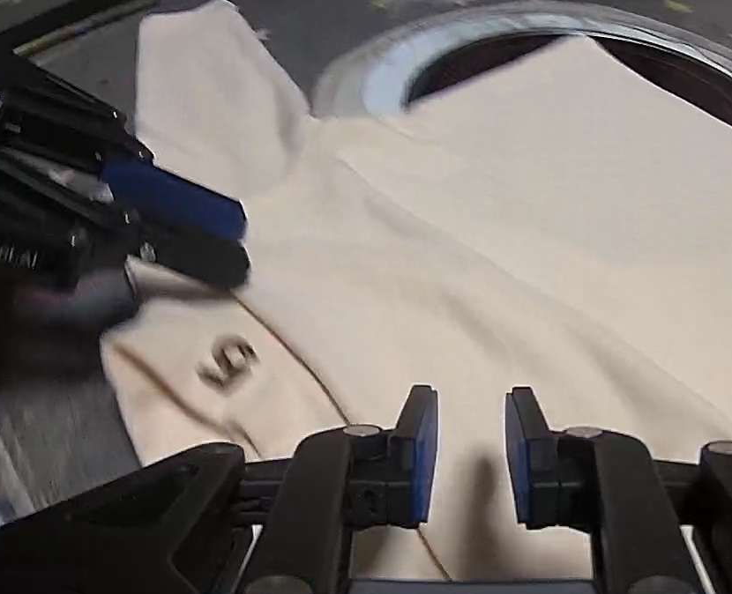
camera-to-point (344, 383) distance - 211 mm
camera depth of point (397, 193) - 291 mm
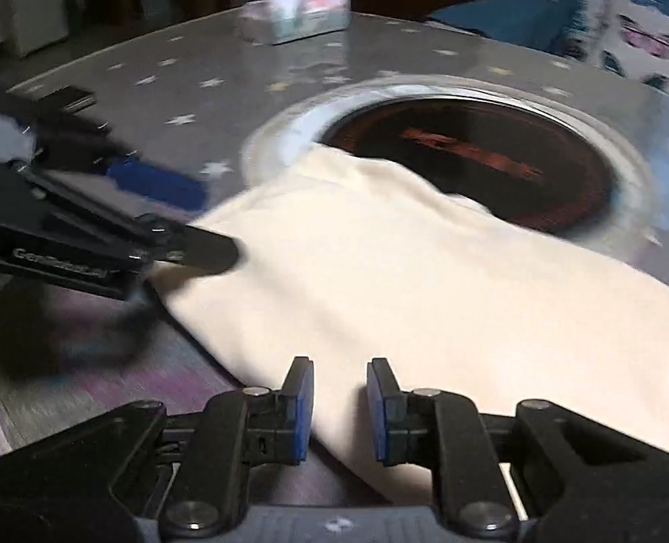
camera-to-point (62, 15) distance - 3545 mm
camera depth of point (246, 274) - 234 mm
